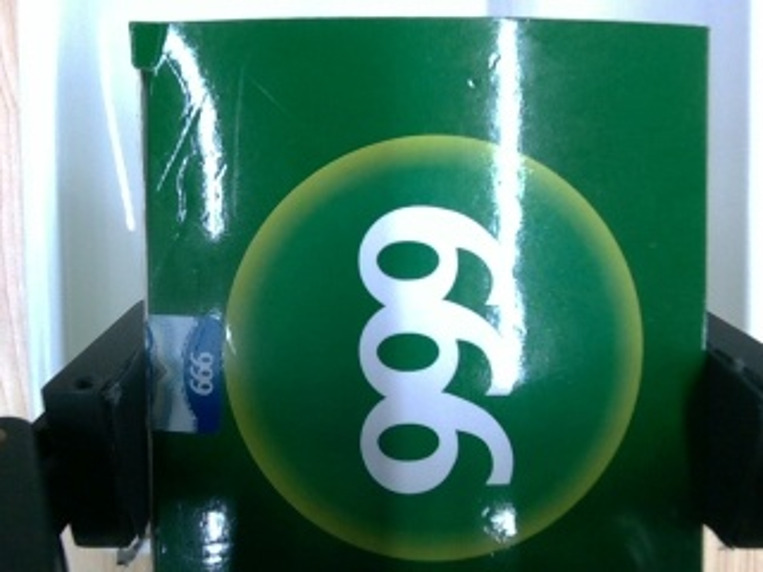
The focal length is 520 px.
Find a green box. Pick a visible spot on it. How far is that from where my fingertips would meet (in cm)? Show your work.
Where the fingertips would meet: pixel (407, 315), depth ≈ 11.2 cm
Green box: pixel (425, 177), depth ≈ 6.8 cm
Forward = object depth - fingertip depth = 6.8 - 11.2 = -4.4 cm
Right of the fingertips ≈ -0.1 cm
Down from the fingertips ≈ -2.1 cm
Straight-line distance = √(forward² + right² + down²) = √((-4.4)² + (-0.1)² + (-2.1)²) = 4.9 cm
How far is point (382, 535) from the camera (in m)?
0.071
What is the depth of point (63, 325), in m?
0.231
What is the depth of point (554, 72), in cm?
6.7
